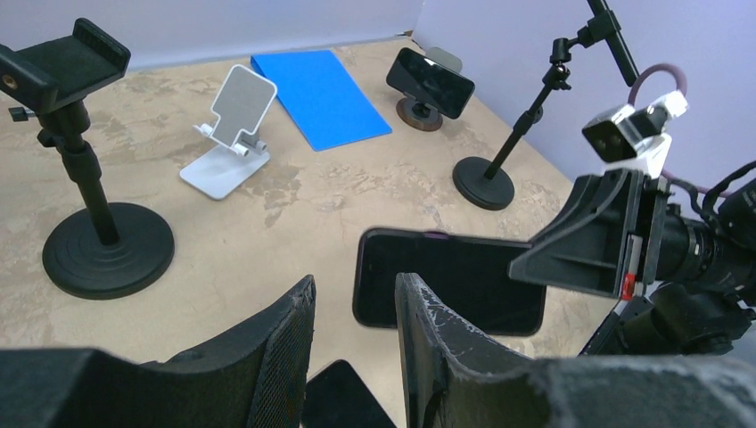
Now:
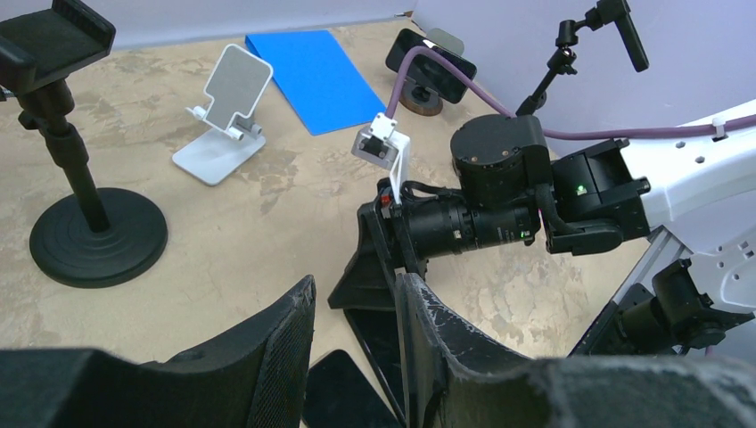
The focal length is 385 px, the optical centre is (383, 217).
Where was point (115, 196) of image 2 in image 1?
[125, 210]
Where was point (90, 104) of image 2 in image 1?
[102, 123]
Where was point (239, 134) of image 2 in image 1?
[244, 150]
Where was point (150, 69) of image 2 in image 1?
[159, 89]
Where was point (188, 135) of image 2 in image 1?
[195, 152]
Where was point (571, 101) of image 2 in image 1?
[568, 115]
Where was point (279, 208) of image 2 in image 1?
[283, 221]
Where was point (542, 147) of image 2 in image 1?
moved
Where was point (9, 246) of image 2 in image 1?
[22, 259]
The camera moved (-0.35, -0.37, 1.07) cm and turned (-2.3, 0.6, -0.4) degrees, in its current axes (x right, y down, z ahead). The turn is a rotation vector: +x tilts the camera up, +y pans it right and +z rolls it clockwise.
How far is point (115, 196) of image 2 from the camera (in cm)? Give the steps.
Match in image 1: (125, 210)
Lens distortion: small
With the camera's turn undone = (125, 210) rotated by (2.3, -0.6, 0.4) degrees = (119, 193)
Parallax in x = 119 − 115 = 4 px, too small to triangulate
Estimated depth ≈ 39.9 cm
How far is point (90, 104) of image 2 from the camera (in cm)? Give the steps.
Match in image 1: (102, 123)
Lens distortion: small
With the camera's turn undone = (102, 123) rotated by (2.3, -0.6, 0.4) degrees = (93, 104)
Parallax in x = 93 − 90 = 3 px, too small to triangulate
Estimated depth ≈ 47.3 cm
